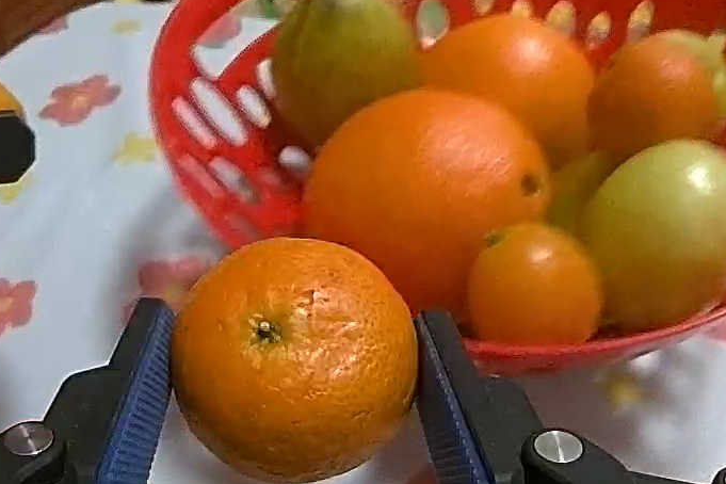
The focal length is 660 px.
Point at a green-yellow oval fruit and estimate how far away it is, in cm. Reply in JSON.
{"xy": [347, 48], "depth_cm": 22.1}
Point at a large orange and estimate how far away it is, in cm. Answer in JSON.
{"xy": [293, 341], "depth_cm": 9.2}
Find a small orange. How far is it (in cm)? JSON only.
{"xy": [535, 288], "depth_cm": 14.4}
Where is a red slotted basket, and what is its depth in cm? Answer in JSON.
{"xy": [234, 158], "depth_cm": 23.0}
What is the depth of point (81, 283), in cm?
27.2
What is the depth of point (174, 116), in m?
0.201
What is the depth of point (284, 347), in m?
0.092
